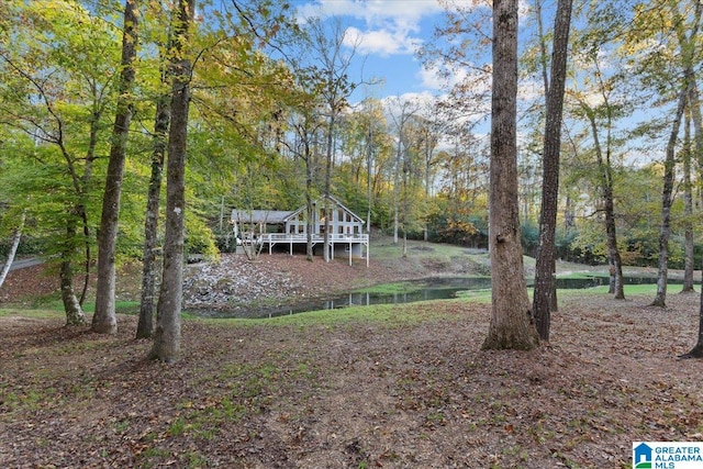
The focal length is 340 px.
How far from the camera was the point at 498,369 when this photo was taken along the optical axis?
432cm

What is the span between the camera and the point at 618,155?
11.1 m

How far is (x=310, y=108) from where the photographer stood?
5273 mm

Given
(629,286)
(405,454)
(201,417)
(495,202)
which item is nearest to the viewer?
(405,454)

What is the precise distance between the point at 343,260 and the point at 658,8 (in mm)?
22946

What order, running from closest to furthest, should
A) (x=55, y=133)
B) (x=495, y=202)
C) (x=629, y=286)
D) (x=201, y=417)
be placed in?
(x=201, y=417), (x=495, y=202), (x=55, y=133), (x=629, y=286)

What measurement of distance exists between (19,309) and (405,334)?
45.9 feet

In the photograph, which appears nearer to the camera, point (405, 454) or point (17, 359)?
point (405, 454)

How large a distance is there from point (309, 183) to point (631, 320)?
17679mm

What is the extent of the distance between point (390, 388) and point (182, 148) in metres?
4.45

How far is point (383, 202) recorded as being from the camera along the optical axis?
37.7 metres

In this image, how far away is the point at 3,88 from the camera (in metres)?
6.08

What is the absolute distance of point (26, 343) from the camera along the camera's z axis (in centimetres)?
673

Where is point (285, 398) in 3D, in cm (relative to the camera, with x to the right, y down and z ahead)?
(-79, 194, 407)

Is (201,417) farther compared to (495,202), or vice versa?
(495,202)

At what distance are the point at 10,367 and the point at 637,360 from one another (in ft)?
30.9

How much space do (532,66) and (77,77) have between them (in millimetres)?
11049

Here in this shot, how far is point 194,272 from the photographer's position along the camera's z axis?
1878 cm

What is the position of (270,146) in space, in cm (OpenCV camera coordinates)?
(-144, -157, 614)

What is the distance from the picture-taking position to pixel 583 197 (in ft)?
43.5

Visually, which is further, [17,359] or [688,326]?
[688,326]

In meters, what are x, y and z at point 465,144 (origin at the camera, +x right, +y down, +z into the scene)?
(2.51, -1.99, 7.59)

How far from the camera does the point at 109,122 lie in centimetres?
726
